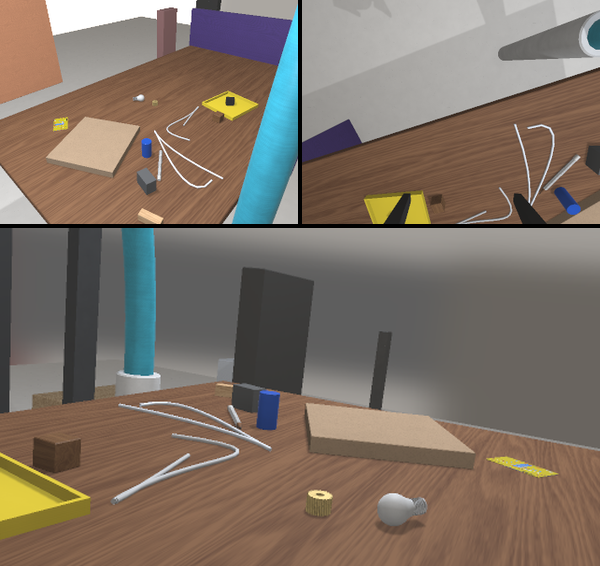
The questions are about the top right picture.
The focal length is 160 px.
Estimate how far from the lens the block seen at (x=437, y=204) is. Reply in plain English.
Judging by eye, the block seen at (x=437, y=204) is 17.7 inches from the camera.

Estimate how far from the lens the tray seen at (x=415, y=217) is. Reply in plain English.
Judging by eye, the tray seen at (x=415, y=217) is 20.0 inches from the camera.

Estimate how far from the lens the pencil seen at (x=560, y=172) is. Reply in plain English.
Judging by eye, the pencil seen at (x=560, y=172) is 16.6 inches from the camera.

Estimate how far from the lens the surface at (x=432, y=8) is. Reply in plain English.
Judging by eye, the surface at (x=432, y=8) is 38.5 inches from the camera.

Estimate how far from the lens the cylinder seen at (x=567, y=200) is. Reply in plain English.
Judging by eye, the cylinder seen at (x=567, y=200) is 15.9 inches from the camera.

